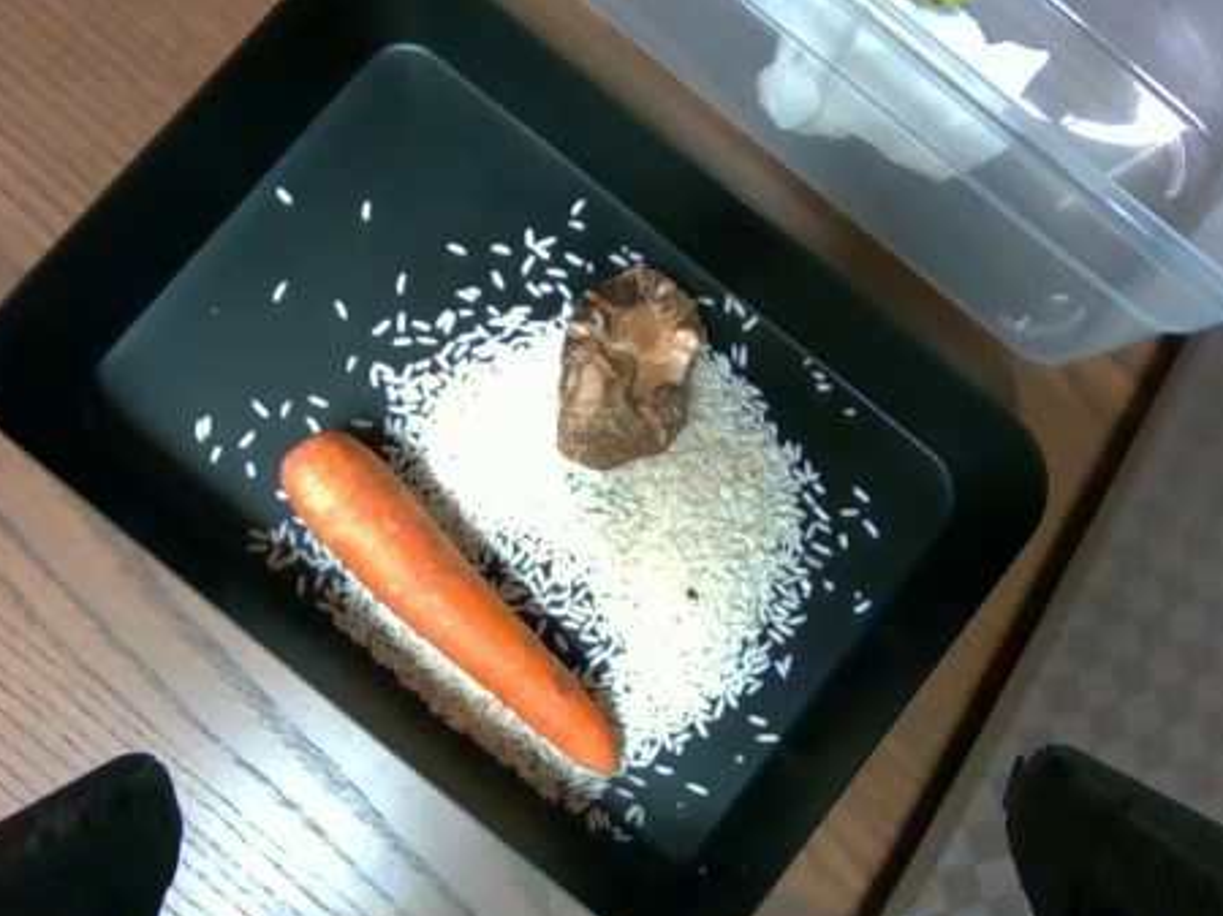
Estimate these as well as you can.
Going by the picture, should the black tray at (392,101) be shifted left or right to make it less off-centre?
=> Right
If the black tray at (392,101) were pushed directly toward the centre of the photo, which way would it move in the image, left or right?
=> Right
